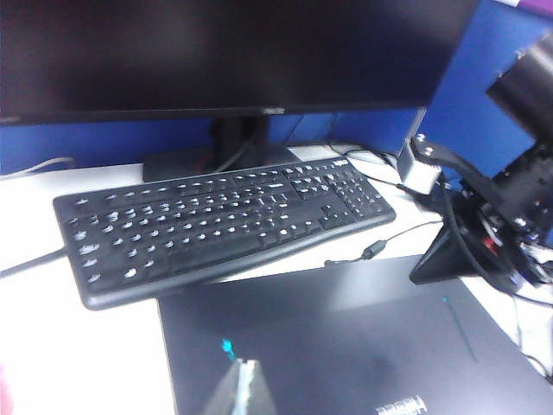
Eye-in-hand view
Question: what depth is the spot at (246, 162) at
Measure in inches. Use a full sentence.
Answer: Along the camera's viewing axis, the spot at (246, 162) is 23.5 in out.

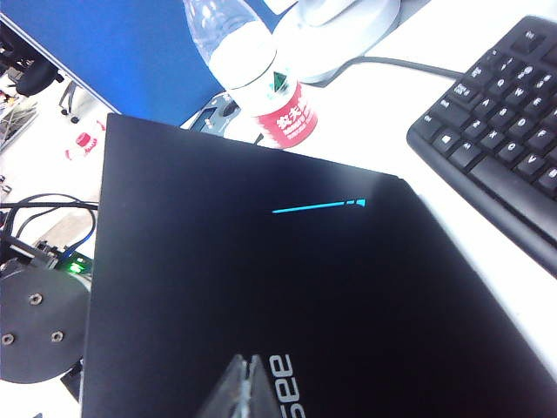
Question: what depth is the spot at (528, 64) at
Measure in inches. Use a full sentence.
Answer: Along the camera's viewing axis, the spot at (528, 64) is 12.5 in out.

